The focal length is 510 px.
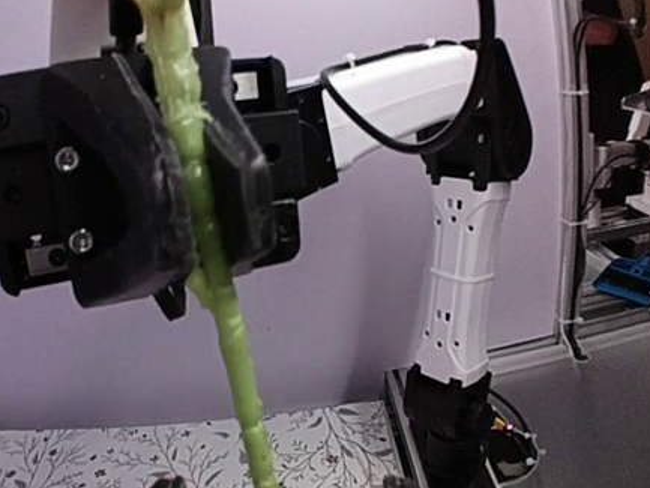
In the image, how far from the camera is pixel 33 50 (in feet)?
1.82

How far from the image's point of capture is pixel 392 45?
594 millimetres

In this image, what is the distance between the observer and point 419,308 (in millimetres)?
729

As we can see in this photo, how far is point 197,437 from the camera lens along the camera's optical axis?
66.3cm

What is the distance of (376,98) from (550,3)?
44.1 cm

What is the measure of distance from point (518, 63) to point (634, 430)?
1.605 ft

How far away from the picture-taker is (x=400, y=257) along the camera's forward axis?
699mm

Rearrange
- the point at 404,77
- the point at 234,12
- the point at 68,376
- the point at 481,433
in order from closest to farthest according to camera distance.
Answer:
the point at 404,77
the point at 481,433
the point at 234,12
the point at 68,376

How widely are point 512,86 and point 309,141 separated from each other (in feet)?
0.78

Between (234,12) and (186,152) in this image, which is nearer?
(186,152)

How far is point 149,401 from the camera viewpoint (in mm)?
734

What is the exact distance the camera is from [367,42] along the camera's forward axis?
1.939 feet

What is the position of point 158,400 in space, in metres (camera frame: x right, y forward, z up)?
(-0.253, 0.733, -0.241)

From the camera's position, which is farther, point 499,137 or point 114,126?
point 499,137

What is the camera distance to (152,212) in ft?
0.23

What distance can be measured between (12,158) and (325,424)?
610 mm

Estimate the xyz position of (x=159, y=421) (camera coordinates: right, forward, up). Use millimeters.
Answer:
(-258, 748, -282)

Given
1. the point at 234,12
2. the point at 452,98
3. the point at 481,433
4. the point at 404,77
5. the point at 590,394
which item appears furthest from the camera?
the point at 590,394

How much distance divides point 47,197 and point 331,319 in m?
0.61

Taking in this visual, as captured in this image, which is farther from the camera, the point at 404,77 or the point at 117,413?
the point at 117,413

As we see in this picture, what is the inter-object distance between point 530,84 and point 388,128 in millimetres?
397

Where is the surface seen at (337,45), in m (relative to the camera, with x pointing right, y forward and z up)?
(0.017, 0.589, 0.239)

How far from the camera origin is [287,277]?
2.266 ft
